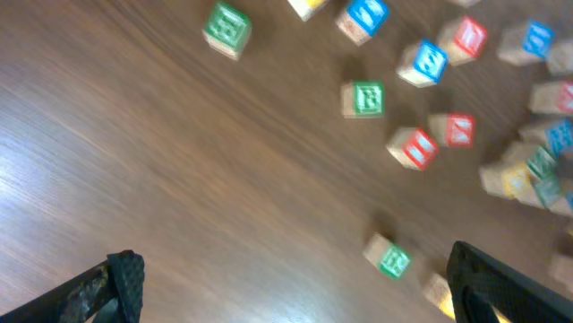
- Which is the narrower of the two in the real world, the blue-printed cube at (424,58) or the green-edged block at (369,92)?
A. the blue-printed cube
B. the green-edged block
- B.
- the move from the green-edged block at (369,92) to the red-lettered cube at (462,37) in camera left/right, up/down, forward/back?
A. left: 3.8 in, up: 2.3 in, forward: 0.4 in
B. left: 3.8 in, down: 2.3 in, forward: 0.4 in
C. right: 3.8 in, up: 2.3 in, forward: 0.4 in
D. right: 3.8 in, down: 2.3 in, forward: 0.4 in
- C.
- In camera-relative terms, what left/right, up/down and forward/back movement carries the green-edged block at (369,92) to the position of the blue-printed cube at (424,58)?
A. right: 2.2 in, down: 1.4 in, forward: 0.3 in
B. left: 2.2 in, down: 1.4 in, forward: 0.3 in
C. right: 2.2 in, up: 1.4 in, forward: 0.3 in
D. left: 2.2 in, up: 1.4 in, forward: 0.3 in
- C.
